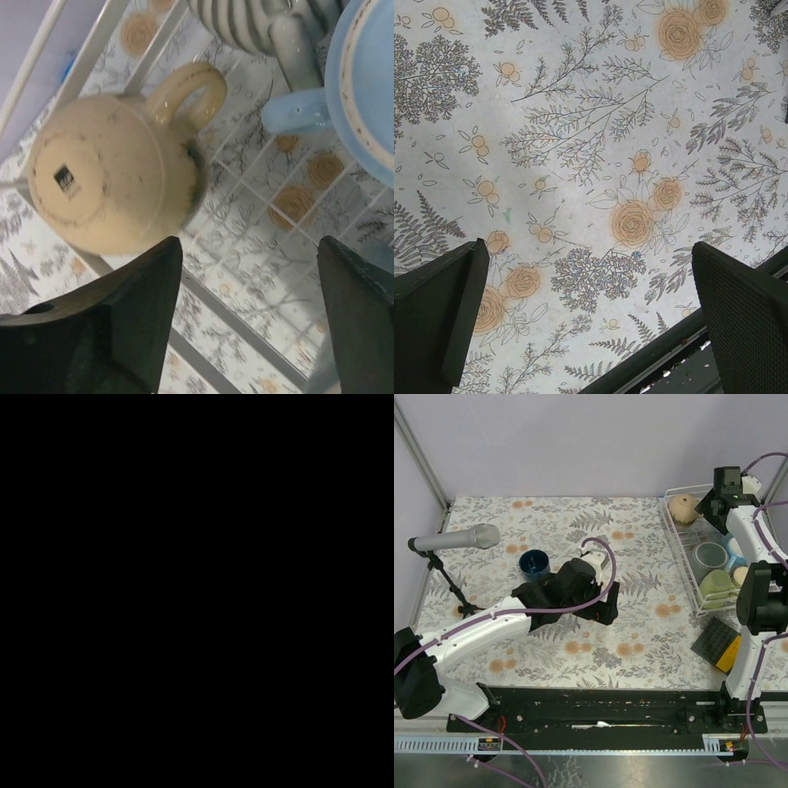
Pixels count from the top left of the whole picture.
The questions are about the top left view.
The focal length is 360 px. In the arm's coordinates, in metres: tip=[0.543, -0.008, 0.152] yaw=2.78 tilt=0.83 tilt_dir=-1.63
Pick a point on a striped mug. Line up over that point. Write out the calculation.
Striped mug: pixel (249, 20)
Going straight down, the gripper lands at: (306, 207)
Offset right in the image ≈ -0.010 m
Offset up in the image ≈ 0.103 m
Image right, in the arm's axes = (cos(yaw), sin(yaw)) = (cos(2.78), sin(2.78)) = (-0.935, 0.354)
Image up, in the arm's axes = (-sin(yaw), cos(yaw)) = (-0.354, -0.935)
Move = offset right × image right + offset up × image up = -0.010 × (-0.935, 0.354) + 0.103 × (-0.354, -0.935) = (-0.027, -0.100) m
New position = tip + move = (0.543, -0.008) + (-0.027, -0.100) = (0.516, -0.108) m
Length of the move = √((-0.027)² + (-0.100)²) = 0.104 m
Lined up to begin with (within 0.02 m)? 0.104 ≥ 0.02, so no
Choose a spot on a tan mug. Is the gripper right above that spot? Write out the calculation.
Tan mug: pixel (115, 182)
Going straight down, the gripper lands at: (306, 207)
Offset right in the image ≈ -0.076 m
Offset up in the image ≈ 0.025 m
Image right, in the arm's axes = (cos(yaw), sin(yaw)) = (cos(2.78), sin(2.78)) = (-0.935, 0.354)
Image up, in the arm's axes = (-sin(yaw), cos(yaw)) = (-0.354, -0.935)
Move = offset right × image right + offset up × image up = -0.076 × (-0.935, 0.354) + 0.025 × (-0.354, -0.935) = (0.062, -0.050) m
New position = tip + move = (0.543, -0.008) + (0.062, -0.050) = (0.605, -0.058) m
Length of the move = √(0.062² + (-0.050)²) = 0.080 m
Lined up (within 0.02 m)? 0.080 ≥ 0.02, so no
